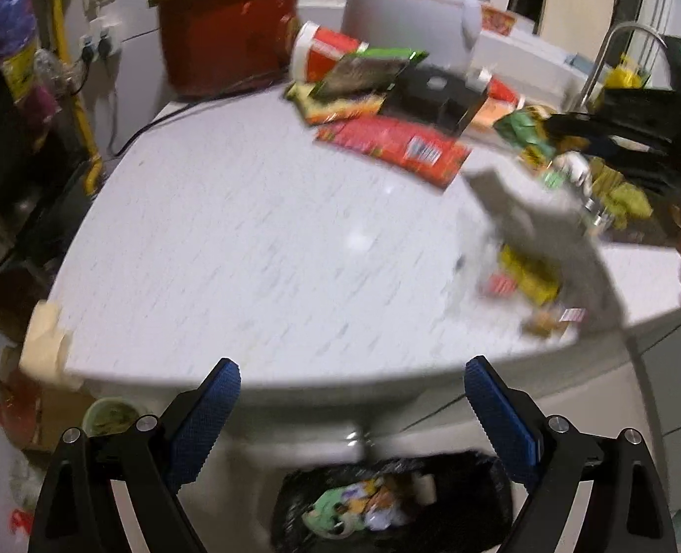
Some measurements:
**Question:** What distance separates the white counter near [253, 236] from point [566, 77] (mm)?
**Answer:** ~824 millimeters

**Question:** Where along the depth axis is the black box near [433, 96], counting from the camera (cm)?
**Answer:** ~26.6 centimeters

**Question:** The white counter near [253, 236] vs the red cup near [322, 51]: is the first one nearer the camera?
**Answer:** Yes

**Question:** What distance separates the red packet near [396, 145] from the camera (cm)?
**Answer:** ~25.1 centimeters

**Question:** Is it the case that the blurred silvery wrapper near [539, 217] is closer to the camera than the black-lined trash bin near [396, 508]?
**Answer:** Yes

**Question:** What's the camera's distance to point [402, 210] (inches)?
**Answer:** ~8.8 inches

